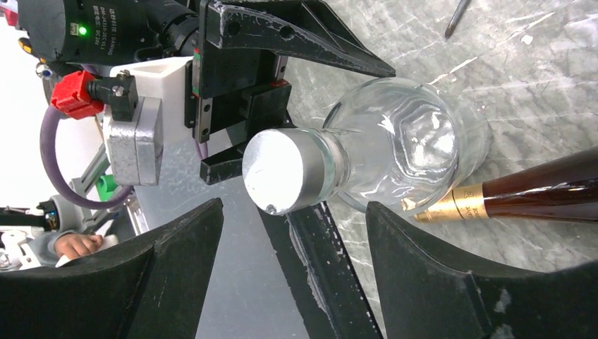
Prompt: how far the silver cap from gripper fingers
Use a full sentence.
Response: Distance from the claw tips to the silver cap is estimated at 4.4 centimeters.

